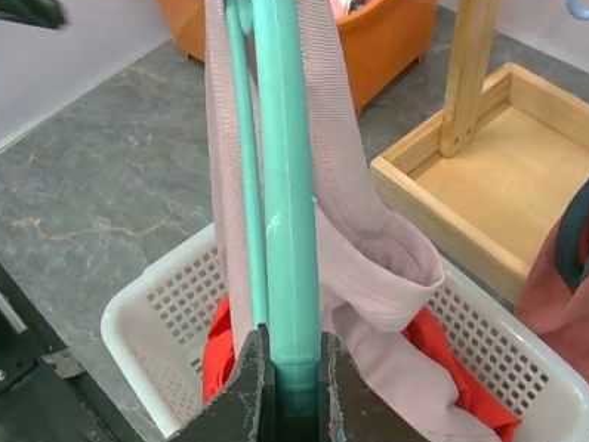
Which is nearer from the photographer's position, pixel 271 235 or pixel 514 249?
pixel 271 235

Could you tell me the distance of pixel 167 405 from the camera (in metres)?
0.454

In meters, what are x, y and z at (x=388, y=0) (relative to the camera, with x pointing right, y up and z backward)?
(0.101, 0.235, -0.634)

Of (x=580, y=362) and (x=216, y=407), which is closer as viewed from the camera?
(x=216, y=407)

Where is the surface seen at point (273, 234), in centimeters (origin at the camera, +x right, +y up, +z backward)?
(-0.4, -0.3, -12.0)

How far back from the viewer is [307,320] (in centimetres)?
11.7

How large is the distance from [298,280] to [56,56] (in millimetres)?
862

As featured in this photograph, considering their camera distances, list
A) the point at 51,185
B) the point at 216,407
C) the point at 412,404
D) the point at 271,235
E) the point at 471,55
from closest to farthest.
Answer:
the point at 216,407 → the point at 271,235 → the point at 412,404 → the point at 471,55 → the point at 51,185

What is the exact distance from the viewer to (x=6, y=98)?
2.784 ft

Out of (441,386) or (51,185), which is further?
(51,185)

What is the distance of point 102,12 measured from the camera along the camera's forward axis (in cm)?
88.0

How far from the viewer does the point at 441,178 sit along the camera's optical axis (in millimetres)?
680

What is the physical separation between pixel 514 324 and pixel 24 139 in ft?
2.264

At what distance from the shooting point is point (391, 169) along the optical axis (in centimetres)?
63.3

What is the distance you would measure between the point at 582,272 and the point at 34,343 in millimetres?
538

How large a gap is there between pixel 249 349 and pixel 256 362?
0.010 m

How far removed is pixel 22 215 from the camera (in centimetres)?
73.2

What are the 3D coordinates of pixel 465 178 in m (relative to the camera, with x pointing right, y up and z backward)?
(0.200, 0.049, -0.676)

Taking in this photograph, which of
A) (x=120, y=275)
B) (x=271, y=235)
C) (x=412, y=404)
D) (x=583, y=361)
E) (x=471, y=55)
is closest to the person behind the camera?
(x=271, y=235)

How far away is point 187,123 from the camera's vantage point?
2.613ft

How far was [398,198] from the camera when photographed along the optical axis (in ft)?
2.095

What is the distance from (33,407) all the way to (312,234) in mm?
553

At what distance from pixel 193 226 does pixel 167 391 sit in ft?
0.812
